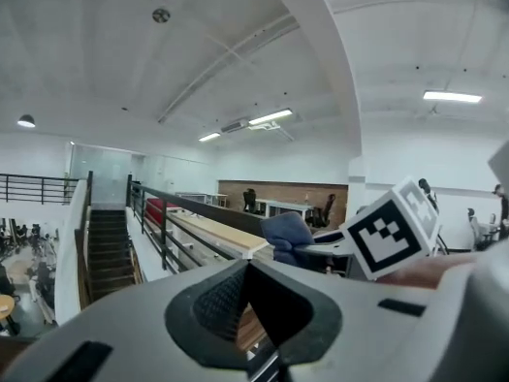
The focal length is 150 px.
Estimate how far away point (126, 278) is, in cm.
283.7
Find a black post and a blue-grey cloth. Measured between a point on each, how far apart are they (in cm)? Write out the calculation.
Black post: at (163, 225), depth ≈ 148.5 cm
Blue-grey cloth: at (286, 231), depth ≈ 27.0 cm
Difference in the image plane ≈ 107.7 cm
Depth difference = 148.5 − 27.0 = 121.5 cm
Distance = √(difference in the image plane² + depth difference²) = √(107.7² + 121.5²) = 162.4 cm
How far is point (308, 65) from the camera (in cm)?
213.1
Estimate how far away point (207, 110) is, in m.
4.213
